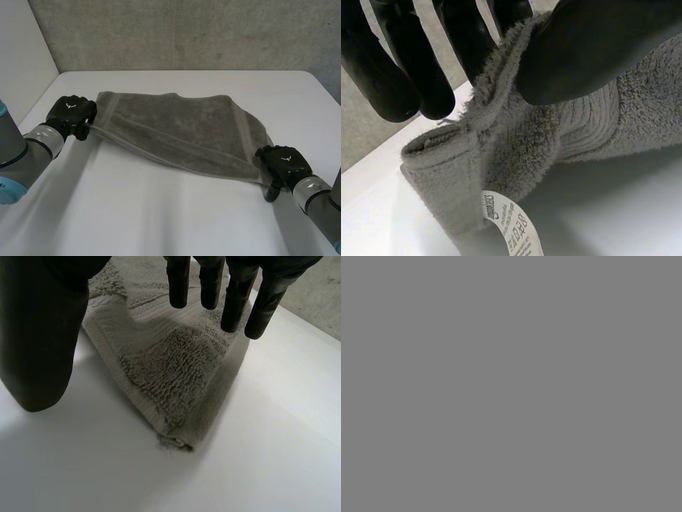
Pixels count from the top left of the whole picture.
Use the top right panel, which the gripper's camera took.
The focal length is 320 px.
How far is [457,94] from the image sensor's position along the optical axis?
0.61m

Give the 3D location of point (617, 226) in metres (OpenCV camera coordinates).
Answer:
(0.062, 0.058, 0.194)

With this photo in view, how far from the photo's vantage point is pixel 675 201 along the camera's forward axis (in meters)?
0.19

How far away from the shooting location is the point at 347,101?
0.56 metres

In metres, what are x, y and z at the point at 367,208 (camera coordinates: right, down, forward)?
(-0.181, 0.102, 0.389)

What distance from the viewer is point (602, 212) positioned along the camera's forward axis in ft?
0.68

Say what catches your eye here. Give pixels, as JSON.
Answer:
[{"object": "white care label", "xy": [519, 249]}]

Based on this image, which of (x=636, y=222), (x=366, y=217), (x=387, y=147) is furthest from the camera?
(x=387, y=147)

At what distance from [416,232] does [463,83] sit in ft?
1.31

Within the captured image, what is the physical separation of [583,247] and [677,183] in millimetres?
69

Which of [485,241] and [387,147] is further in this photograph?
[387,147]

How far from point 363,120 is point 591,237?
1.663ft

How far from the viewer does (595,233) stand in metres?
0.20

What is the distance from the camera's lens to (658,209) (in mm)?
190

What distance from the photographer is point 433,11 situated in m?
0.59

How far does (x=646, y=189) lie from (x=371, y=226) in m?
0.29

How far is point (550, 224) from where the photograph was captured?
0.719 ft
